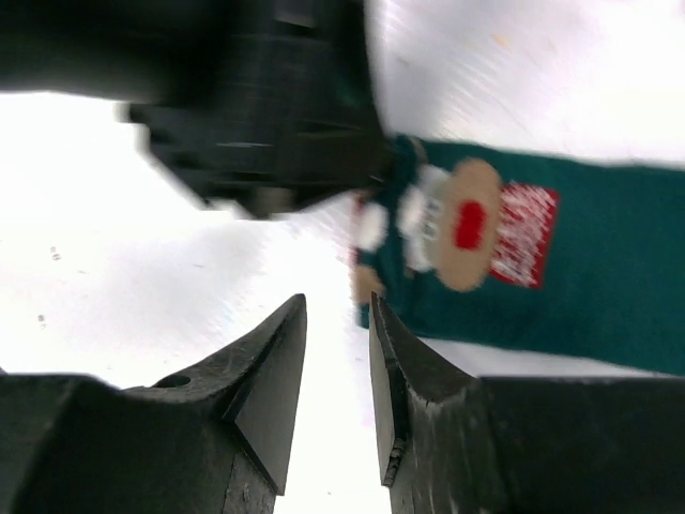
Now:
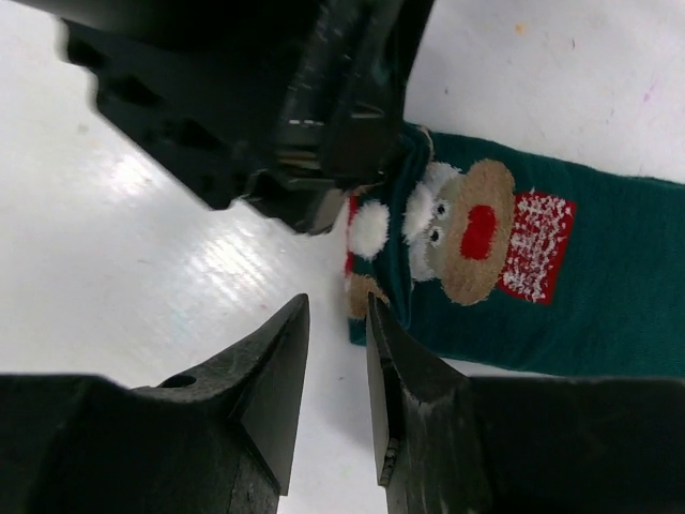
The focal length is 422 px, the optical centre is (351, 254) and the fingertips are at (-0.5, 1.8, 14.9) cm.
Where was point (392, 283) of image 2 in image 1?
[388, 270]
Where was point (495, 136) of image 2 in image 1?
[483, 138]
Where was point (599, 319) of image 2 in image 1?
[591, 300]
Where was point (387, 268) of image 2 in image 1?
[383, 257]
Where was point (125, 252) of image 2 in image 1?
[186, 258]
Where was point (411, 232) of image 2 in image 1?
[406, 228]
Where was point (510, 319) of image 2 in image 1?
[503, 303]
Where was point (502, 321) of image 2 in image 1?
[496, 305]
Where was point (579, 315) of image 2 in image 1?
[570, 297]
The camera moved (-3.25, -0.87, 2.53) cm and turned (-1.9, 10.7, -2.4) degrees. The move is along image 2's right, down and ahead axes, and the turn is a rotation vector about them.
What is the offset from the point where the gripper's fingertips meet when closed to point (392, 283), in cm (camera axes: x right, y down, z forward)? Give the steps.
In image 1: (388, 270)
Lens distortion: small
With the camera's turn undone = (388, 270) rotated by (1.9, -10.7, 2.4) degrees = (309, 256)
Shift in x = 309 - 392 = -83 px
Pixels from centre = 309 - 351 = -42 px
Depth = (focal length * move right - pixels from centre * move ahead) / shift = (422 * (-3.25) - (-42) * 2.53) / (-83) = (-1371.5 - (-106.26)) / (-83) = -1265.24 / (-83) = 15.2 cm
Right of the camera = (x - centre x) * depth / focal length = (392 - 351) * 15.2 / 422 = 1.5 cm
Down from the camera = (y - centre y) * depth / focal length = (283 - 254) * 15.2 / 422 = 1.0 cm
Offset = (right, down, depth) - fingertips = (1.5, 1.0, 15.2) - (-0.5, 1.8, 14.9) = (2.0, -0.8, 0.3) cm
Between the fingers? maybe
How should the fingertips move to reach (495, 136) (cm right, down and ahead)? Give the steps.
In image 1: (483, 138)
Lens distortion: small
With the camera's turn undone = (483, 138) rotated by (1.9, -10.7, 2.4) degrees = (406, 132)
Shift in x = 406 - 495 = -89 px
Pixels from centre = 406 - 351 = 55 px
Depth = (focal length * move right - pixels from centre * move ahead) / shift = (422 * (-3.25) - 55 * 2.53) / (-89) = (-1371.5 - 139.15) / (-89) = -1510.65 / (-89) = 17.0 cm
Right of the camera = (x - centre x) * depth / focal length = (495 - 351) * 17.0 / 422 = 5.8 cm
Down from the camera = (y - centre y) * depth / focal length = (136 - 254) * 17.0 / 422 = -4.8 cm
Offset = (right, down, depth) - fingertips = (5.8, -4.8, 17.0) - (-0.5, 1.8, 14.9) = (6.3, -6.6, 2.1) cm
Between the fingers? no
